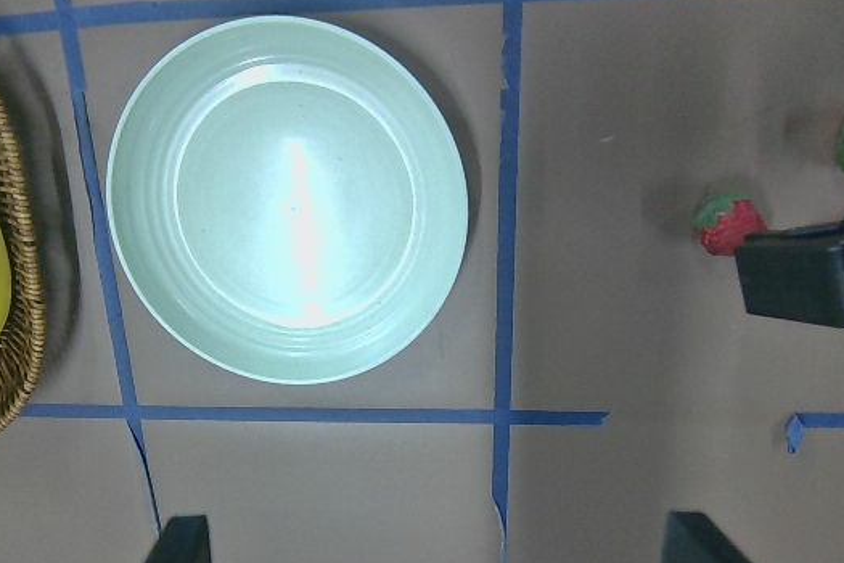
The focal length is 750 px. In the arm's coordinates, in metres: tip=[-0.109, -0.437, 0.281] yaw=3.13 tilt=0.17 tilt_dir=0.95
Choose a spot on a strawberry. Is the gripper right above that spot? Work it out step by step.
Strawberry: pixel (724, 221)
Going straight down, the gripper lands at: (461, 251)
Gap right in the image ≈ 0.132 m
Gap up in the image ≈ 0.019 m
Image right, in the arm's axes = (cos(yaw), sin(yaw)) = (cos(3.13), sin(3.13)) = (-1.000, 0.012)
Image up, in the arm's axes = (-sin(yaw), cos(yaw)) = (-0.012, -1.000)
Move = gap right × image right + gap up × image up = 0.132 × (-1.000, 0.012) + 0.019 × (-0.012, -1.000) = (-0.132, -0.017) m
New position = tip + move = (-0.109, -0.437) + (-0.132, -0.017) = (-0.241, -0.454) m
Distance to move = √((-0.132)² + (-0.017)²) = 0.133 m
Lined up (within 0.02 m)? 0.133 ≥ 0.02, so no
